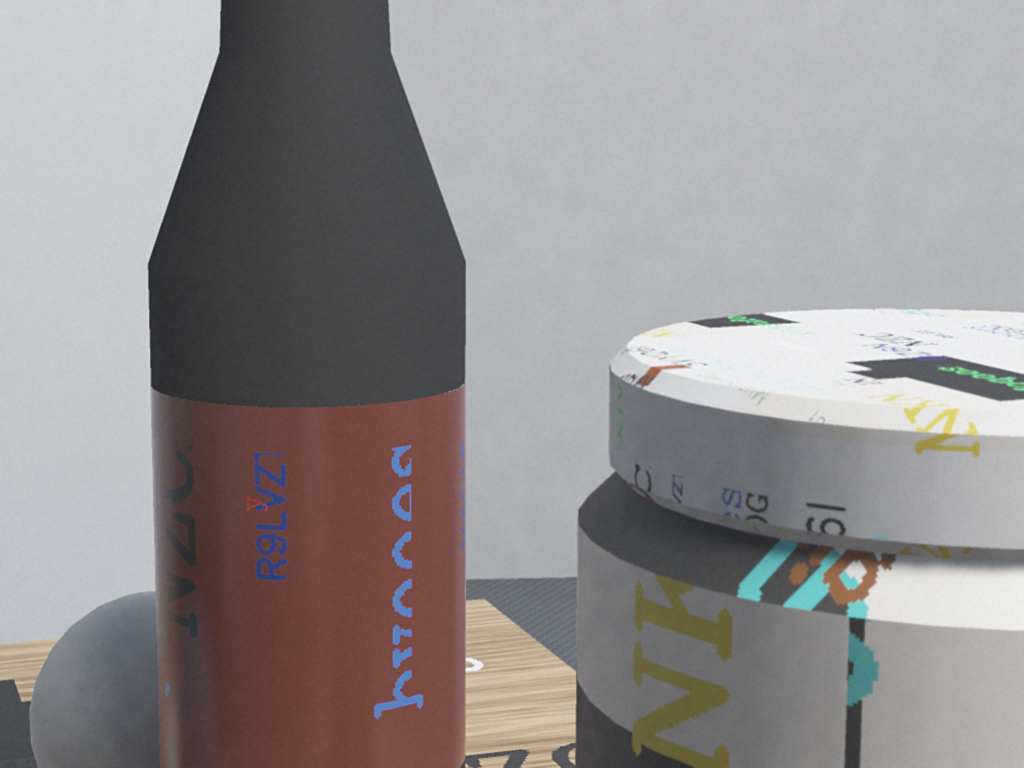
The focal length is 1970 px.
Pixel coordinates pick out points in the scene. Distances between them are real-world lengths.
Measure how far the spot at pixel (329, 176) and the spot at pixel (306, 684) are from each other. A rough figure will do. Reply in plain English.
The vector from the spot at pixel (329, 176) to the spot at pixel (306, 684) has a length of 4 in.
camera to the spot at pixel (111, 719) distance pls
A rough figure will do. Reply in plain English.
From the look of it, the spot at pixel (111, 719) is 16 in from the camera.
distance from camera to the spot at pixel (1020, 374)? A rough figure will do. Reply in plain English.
Looking through the camera, the spot at pixel (1020, 374) is about 8 in away.
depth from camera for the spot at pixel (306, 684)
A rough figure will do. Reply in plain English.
The distance between the camera and the spot at pixel (306, 684) comes out to 14 in.
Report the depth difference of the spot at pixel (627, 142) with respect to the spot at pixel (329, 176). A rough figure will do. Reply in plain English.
The range offset of the spot at pixel (627, 142) beyond the spot at pixel (329, 176) is 104 in.
